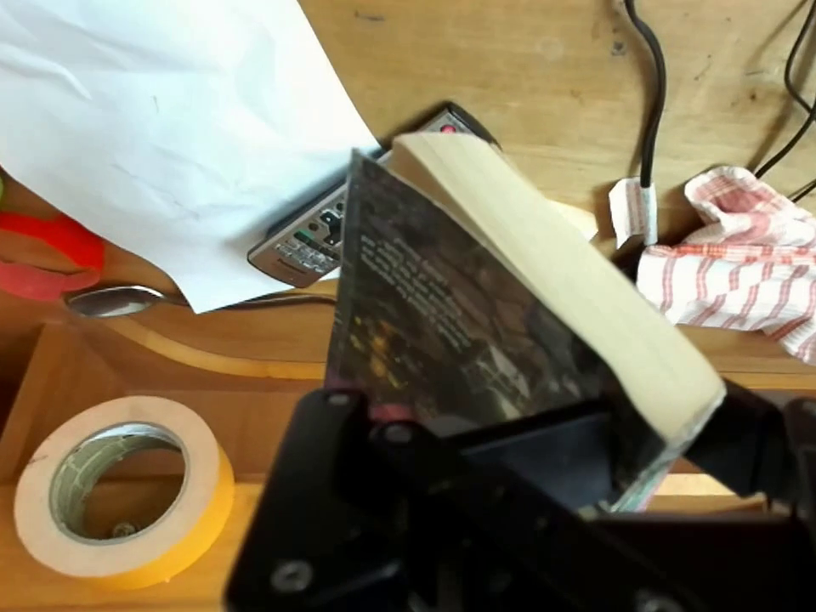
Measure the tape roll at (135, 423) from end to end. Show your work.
True size ≈ 12.5 cm
Edge pixels: (72, 418), (173, 575)
Apparent size = sqrt((173 - 72)^2 + (575 - 418)^2) = 187 px
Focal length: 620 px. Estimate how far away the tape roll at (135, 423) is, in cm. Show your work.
Depth = focal length * true size / apparent size = 620 * 12.5 / 187 = 41.4 cm
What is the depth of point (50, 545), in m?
0.378
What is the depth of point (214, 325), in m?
0.562
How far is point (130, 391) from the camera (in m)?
0.633
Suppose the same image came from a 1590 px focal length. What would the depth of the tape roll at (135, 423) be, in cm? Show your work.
Depth = focal length * true size / apparent size = 1590 * 12.5 / 187 = 106.3 cm
